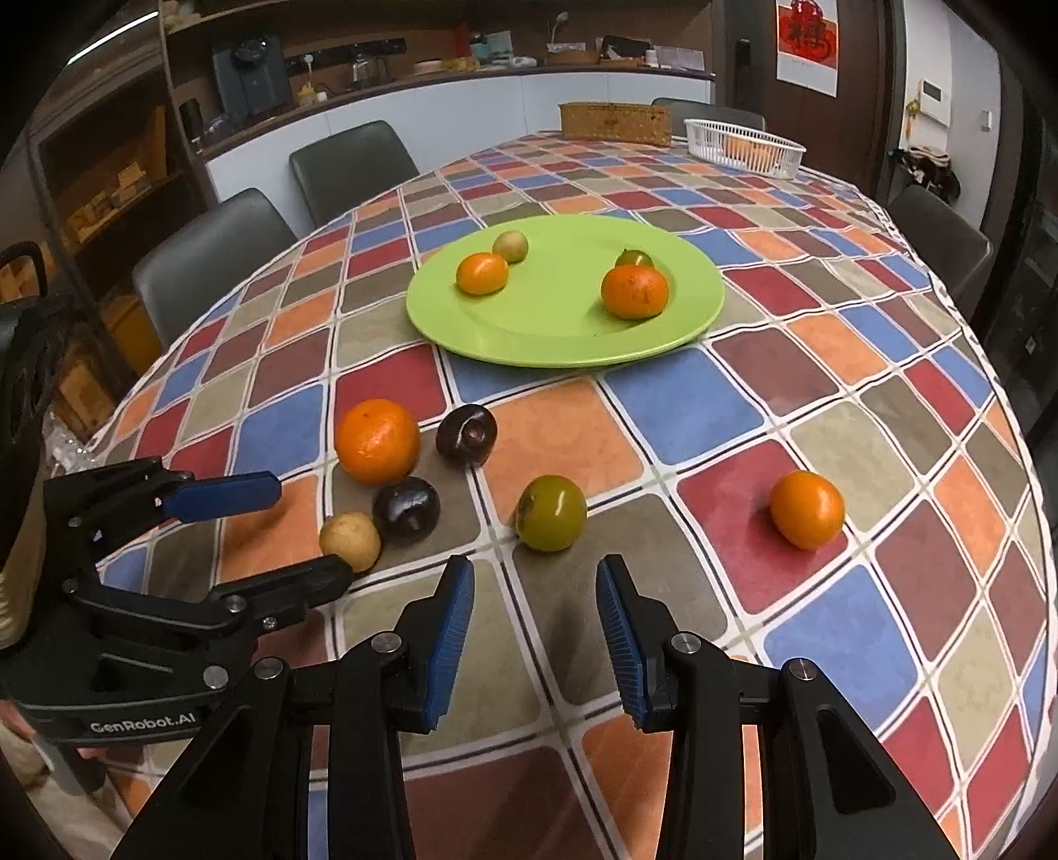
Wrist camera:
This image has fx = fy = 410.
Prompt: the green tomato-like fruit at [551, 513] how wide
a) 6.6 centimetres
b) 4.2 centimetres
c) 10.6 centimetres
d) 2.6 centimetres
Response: d

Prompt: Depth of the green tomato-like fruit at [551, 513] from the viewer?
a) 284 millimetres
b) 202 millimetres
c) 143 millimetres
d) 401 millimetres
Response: c

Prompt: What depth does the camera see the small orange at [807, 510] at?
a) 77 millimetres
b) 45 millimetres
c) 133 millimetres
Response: c

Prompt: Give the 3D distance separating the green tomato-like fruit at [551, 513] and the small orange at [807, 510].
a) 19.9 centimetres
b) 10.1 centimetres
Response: b

